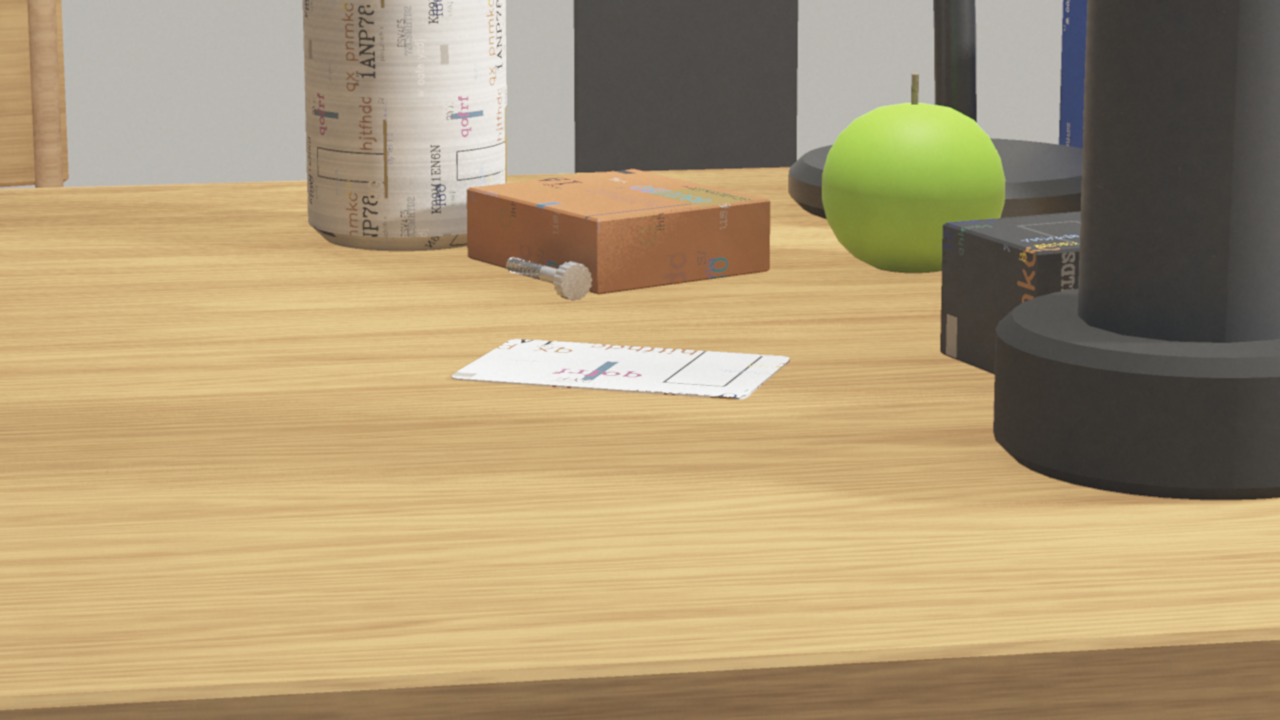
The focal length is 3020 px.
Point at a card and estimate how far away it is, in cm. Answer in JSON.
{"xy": [624, 369], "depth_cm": 86.0}
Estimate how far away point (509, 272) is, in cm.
100.9
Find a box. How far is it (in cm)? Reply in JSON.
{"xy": [621, 228], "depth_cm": 97.1}
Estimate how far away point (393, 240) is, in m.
1.04
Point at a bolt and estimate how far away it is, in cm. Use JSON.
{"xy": [562, 278], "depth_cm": 95.7}
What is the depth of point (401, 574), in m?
0.66
